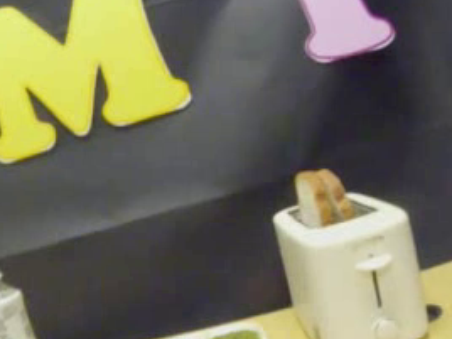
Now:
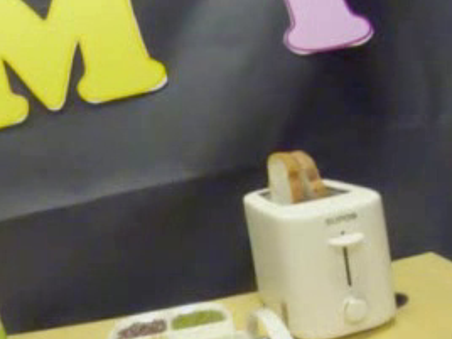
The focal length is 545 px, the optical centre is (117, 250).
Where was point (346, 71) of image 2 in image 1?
[371, 75]
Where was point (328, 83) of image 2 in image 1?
[354, 88]
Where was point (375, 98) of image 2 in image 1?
[403, 100]
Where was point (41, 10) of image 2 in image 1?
[59, 35]
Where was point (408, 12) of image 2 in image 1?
[429, 10]
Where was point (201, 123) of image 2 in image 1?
[229, 140]
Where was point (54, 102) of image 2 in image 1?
[81, 127]
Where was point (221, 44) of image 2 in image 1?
[243, 57]
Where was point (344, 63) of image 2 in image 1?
[369, 67]
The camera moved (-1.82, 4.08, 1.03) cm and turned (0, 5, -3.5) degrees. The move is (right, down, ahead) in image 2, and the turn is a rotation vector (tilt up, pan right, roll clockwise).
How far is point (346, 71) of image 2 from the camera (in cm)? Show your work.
Same point in image 1: (371, 75)
Lens distortion: too large to triangulate
Depth by eye ≈ 81.9 cm
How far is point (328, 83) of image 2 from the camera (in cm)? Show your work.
Same point in image 1: (354, 88)
Lens distortion: too large to triangulate
Depth by eye ≈ 82.6 cm
